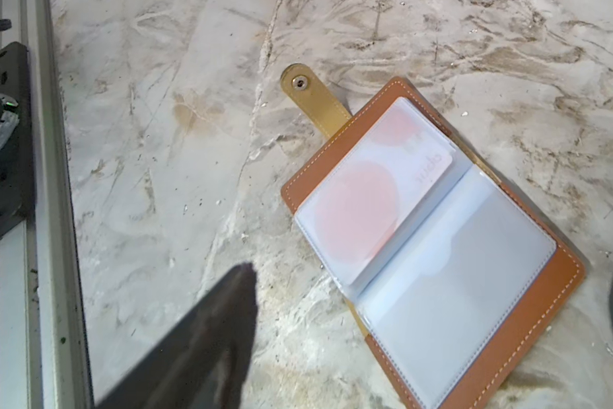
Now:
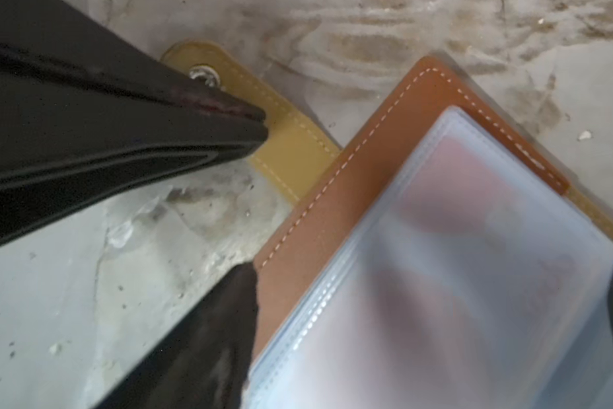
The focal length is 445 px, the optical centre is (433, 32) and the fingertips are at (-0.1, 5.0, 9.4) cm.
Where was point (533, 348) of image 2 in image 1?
[418, 192]
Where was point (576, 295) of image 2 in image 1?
[440, 170]
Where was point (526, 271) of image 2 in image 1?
[420, 161]
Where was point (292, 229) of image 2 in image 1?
[326, 148]
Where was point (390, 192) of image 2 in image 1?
[369, 131]
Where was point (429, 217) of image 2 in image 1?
[383, 140]
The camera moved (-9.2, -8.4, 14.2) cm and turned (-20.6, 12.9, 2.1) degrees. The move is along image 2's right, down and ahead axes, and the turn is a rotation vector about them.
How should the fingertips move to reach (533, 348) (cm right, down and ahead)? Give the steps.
Match in image 1: (418, 192)
Lens distortion: small
Corrected for the turn = (418, 192) rotated by (20.6, -12.9, -2.1) degrees = (321, 30)
Shift in y = 30 - 348 = -318 px
Pixels from centre = 30 - 32 = -2 px
Depth = (focal length * move down - pixels from centre * move ahead) / shift = (445 * (-8.4) - (-2) * 14.2) / (-318) = (-3738 - (-28.4)) / (-318) = -3709.6 / (-318) = 11.7 cm
Right of the camera: about 2.7 cm
Down from the camera: about 7.8 cm
Offset = (right, down, depth) - fingertips = (2.7, 7.8, 11.7) - (-0.1, 5.0, 9.4) = (2.8, 2.8, 2.3) cm
Would closing now pinch that exact spot? no
